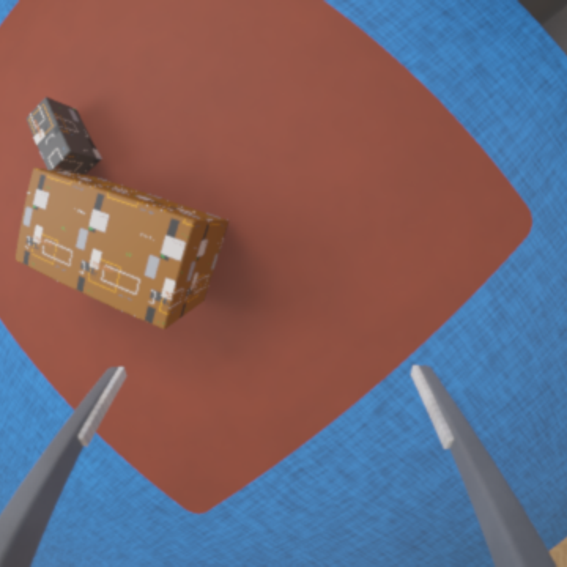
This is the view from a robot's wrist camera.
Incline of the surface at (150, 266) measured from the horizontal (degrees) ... 0
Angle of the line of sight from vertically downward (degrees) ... 11
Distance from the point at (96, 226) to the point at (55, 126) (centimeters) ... 10.9
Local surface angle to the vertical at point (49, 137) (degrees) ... 90
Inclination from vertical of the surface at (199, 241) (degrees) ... 0
